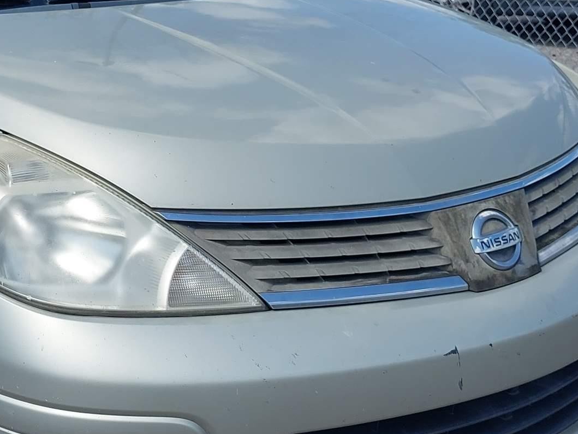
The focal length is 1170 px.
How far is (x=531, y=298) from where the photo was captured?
2341 millimetres

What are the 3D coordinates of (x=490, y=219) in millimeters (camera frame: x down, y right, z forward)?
(3, 384, 2334)

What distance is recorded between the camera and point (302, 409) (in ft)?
6.72

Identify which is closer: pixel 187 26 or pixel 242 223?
pixel 242 223

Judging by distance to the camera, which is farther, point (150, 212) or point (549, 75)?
point (549, 75)

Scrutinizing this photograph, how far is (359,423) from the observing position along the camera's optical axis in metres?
2.10

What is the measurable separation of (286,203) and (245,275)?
155mm

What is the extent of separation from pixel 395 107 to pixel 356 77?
0.15 metres

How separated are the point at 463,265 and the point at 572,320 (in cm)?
29

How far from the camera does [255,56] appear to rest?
8.43 feet

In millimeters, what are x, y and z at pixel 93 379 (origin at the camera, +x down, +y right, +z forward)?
(273, -329, 1959)

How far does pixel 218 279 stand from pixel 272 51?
2.40 feet

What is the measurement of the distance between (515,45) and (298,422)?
4.64 ft

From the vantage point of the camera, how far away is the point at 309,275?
2.14 metres

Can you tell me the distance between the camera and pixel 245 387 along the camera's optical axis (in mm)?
2006

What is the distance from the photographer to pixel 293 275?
2.12 metres

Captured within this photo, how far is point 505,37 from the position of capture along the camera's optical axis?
3.17 m

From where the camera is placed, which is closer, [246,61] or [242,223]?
[242,223]

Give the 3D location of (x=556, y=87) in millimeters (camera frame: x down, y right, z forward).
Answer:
(-310, 631, 2884)

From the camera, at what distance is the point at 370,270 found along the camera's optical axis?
2.18 meters

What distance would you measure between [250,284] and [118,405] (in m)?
0.32
